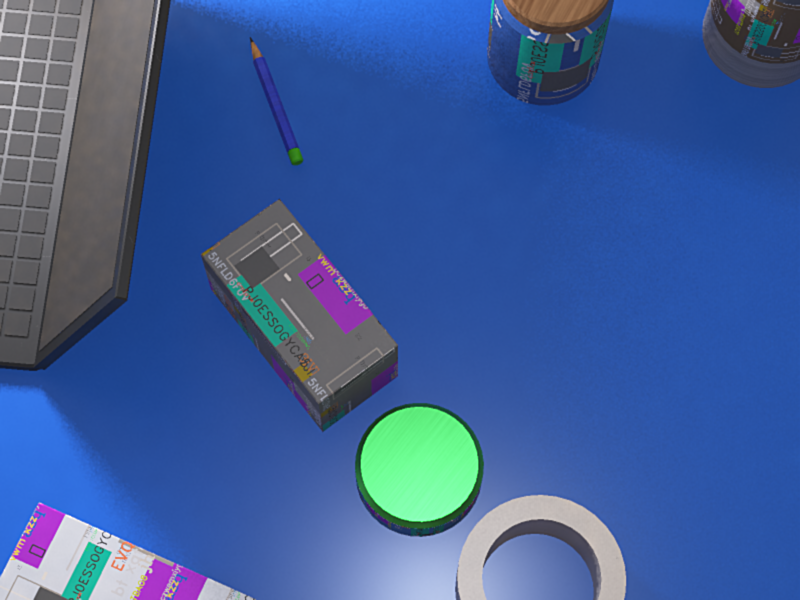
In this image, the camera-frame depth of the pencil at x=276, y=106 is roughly 1.3 meters.
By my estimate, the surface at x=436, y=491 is 1.2 meters from the camera.
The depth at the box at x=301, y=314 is 1.2 meters.
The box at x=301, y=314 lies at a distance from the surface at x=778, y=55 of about 0.4 meters.
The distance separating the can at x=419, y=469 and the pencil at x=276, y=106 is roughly 0.3 meters.
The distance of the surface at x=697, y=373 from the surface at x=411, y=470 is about 0.2 meters.
